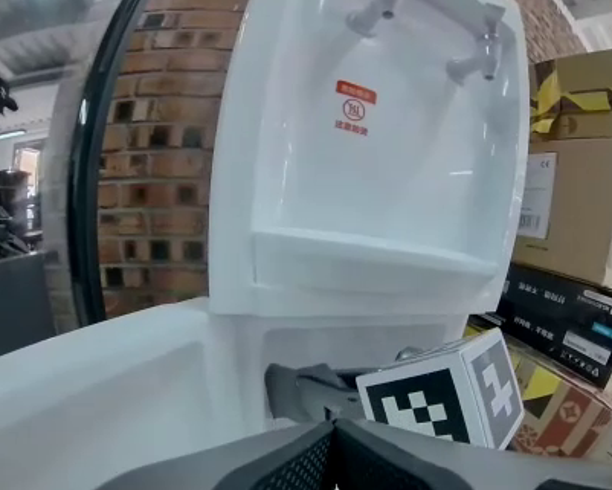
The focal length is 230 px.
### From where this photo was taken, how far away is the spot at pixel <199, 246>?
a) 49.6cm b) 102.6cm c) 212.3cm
a

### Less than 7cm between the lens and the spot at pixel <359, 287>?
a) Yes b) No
b

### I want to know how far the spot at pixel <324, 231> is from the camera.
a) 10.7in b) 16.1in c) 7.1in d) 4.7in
c

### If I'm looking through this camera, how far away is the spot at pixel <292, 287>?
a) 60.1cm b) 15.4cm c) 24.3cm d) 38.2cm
b

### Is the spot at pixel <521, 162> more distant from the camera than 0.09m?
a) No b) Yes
b

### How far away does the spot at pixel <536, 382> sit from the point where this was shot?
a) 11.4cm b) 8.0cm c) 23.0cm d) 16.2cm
c

